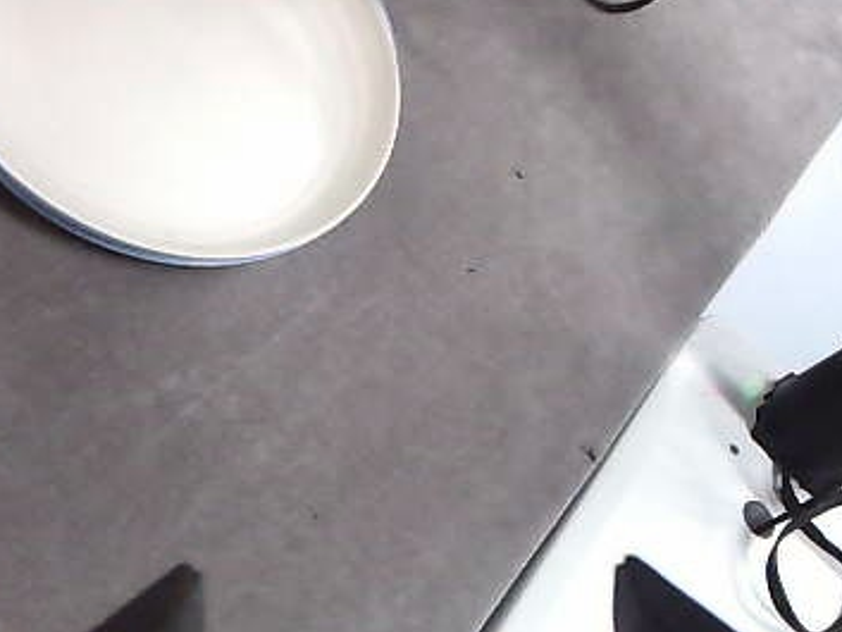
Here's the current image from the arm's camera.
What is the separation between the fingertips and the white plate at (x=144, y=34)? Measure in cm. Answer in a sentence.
The Euclidean distance from the gripper fingertips to the white plate is 42.5 centimeters.
